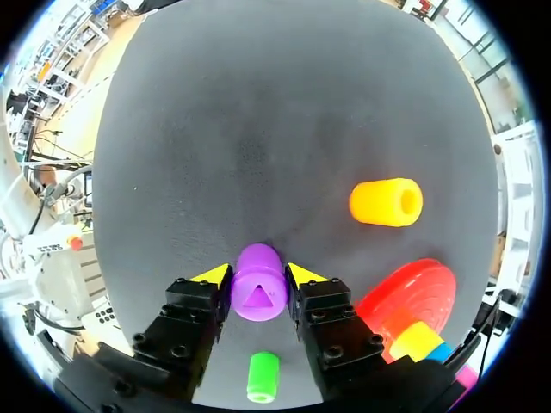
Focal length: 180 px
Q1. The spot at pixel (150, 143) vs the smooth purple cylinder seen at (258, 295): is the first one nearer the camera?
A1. No.

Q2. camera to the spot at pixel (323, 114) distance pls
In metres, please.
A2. The depth is 0.128 metres.

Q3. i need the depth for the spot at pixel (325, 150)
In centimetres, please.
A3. 12.8 centimetres or so.

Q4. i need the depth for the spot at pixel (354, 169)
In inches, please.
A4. I'd say 5.0 inches.

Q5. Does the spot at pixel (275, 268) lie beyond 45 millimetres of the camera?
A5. Yes.

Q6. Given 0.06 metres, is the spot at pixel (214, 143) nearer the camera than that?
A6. No.

